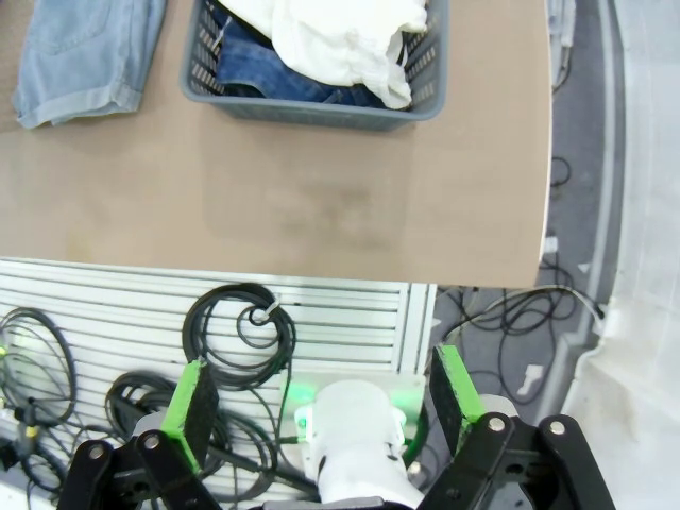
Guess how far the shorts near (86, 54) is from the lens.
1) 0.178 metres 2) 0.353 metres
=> 2
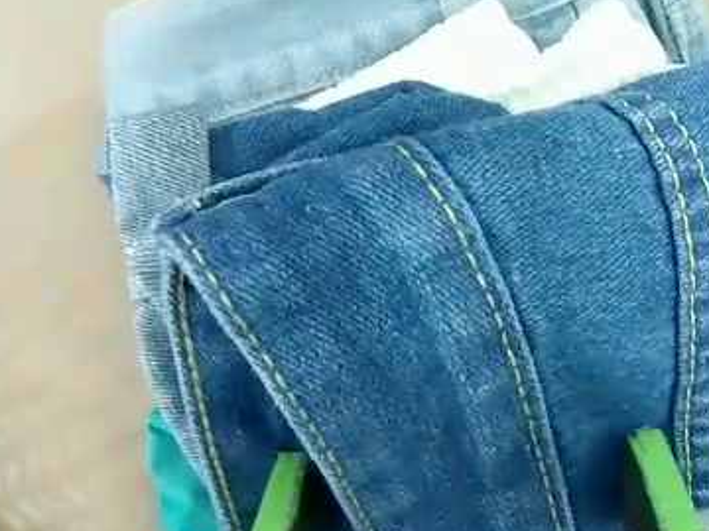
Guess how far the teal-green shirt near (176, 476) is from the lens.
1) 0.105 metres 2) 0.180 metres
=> 2
